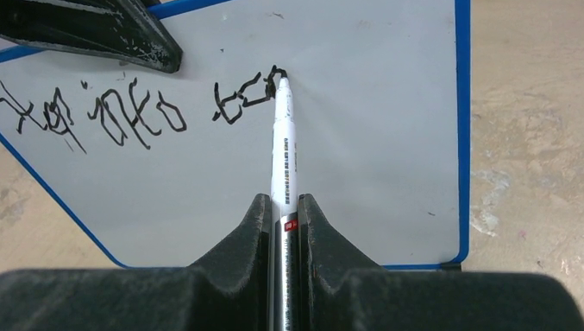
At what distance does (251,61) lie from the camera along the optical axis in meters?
0.181

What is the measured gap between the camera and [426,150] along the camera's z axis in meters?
0.198

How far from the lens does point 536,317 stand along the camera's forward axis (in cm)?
3.6

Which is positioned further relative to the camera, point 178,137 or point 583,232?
point 583,232

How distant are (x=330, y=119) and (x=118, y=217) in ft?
0.597

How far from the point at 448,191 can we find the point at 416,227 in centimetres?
3.5

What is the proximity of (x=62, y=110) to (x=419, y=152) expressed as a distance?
0.680 ft

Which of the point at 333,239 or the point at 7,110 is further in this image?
the point at 7,110

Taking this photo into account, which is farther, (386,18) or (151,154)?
(151,154)

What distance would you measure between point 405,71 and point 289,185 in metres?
0.079

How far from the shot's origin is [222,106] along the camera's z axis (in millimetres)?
200

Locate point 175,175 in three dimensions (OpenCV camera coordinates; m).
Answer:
(-0.074, 0.006, 0.239)

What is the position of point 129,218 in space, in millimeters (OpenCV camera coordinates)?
(-120, 39, 275)

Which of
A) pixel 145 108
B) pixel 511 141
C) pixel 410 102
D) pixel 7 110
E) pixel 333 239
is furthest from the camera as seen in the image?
pixel 511 141

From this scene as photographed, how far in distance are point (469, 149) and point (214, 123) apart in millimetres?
137

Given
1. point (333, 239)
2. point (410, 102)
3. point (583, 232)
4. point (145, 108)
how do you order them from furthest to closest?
point (583, 232) → point (145, 108) → point (410, 102) → point (333, 239)

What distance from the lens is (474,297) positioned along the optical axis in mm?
37

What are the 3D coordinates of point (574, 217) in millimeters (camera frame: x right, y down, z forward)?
(201, 37, 266)

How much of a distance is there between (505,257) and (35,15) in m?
0.315

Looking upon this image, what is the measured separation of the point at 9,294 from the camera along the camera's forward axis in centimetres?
3.7

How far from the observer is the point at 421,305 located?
37 mm

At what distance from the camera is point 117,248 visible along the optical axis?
0.304 meters

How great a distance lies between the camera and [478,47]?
377mm
